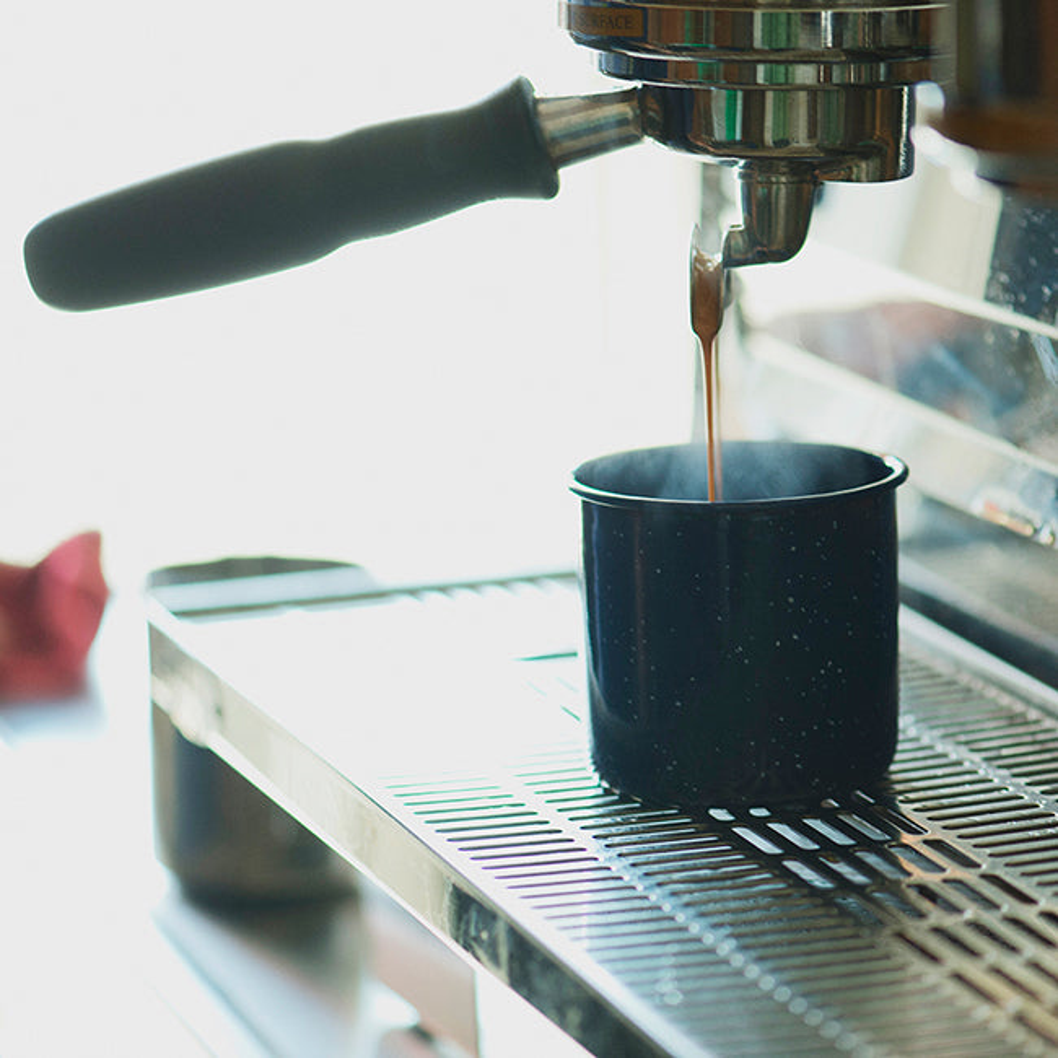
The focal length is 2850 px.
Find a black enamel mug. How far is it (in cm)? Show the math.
Pixel: (743, 620)
Edge pixels: (739, 800), (743, 441)
Apparent size = sqrt((743 - 739)^2 + (800 - 441)^2) = 359 px
True size: about 8.4 cm
Depth = focal length * true size / apparent size = 2850 * 8.4 / 359 = 66.7 cm
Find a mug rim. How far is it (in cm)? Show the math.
Pixel: (739, 505)
Edge pixels: (570, 489), (905, 472)
Apparent size = sqrt((905 - 570)^2 + (489 - 472)^2) = 335 px
True size: about 8.0 cm
Depth = focal length * true size / apparent size = 2850 * 8.0 / 335 = 68.1 cm
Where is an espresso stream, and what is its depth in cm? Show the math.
Pixel: (707, 339)
Edge pixels: (700, 251), (716, 498)
Apparent size = sqrt((716 - 700)^2 + (498 - 251)^2) = 248 px
True size: about 6.0 cm
Depth = focal length * true size / apparent size = 2850 * 6.0 / 248 = 69.0 cm
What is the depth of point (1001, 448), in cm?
78.0
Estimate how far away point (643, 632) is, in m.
0.669
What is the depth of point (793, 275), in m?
0.904
